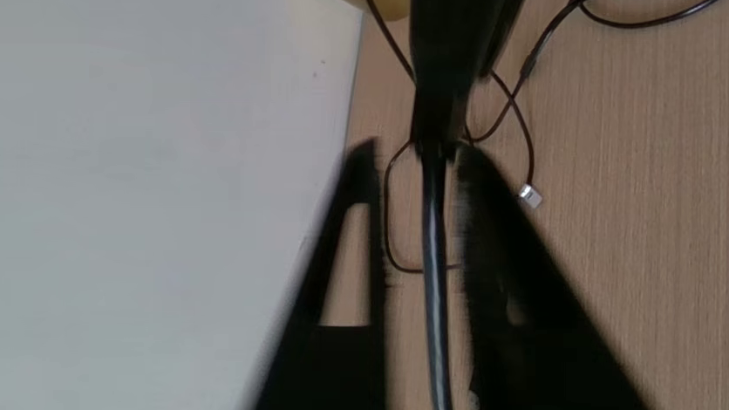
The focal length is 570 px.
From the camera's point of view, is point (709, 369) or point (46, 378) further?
point (46, 378)

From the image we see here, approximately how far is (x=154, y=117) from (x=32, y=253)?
0.138 meters

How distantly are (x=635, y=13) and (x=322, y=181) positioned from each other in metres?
0.319

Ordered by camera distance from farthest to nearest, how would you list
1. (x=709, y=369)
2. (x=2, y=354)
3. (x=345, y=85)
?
(x=345, y=85), (x=2, y=354), (x=709, y=369)

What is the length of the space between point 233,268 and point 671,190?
352mm

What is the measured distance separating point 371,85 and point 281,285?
0.738 ft

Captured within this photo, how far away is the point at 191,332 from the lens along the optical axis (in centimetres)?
48.0

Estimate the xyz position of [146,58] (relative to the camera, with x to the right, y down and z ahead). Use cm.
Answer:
(-17.9, -12.1, 46.0)

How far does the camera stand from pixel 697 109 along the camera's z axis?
35.2 cm

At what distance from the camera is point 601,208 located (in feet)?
1.267

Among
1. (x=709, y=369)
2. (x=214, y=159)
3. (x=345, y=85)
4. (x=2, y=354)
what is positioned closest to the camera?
(x=709, y=369)

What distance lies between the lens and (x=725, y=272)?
326 millimetres

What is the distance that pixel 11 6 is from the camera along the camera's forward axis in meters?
0.397

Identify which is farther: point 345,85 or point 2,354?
point 345,85

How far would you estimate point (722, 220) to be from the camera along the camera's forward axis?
0.332 metres

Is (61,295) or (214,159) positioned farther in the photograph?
(214,159)

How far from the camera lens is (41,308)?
1.334 feet

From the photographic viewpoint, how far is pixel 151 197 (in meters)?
0.460

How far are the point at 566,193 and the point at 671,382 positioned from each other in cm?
13.9

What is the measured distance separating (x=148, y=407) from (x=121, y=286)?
0.100 metres

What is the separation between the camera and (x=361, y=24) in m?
0.617

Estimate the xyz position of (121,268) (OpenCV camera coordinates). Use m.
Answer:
(-0.189, 0.049, 0.443)

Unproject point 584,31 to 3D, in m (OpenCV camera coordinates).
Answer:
(0.165, -0.130, 0.417)
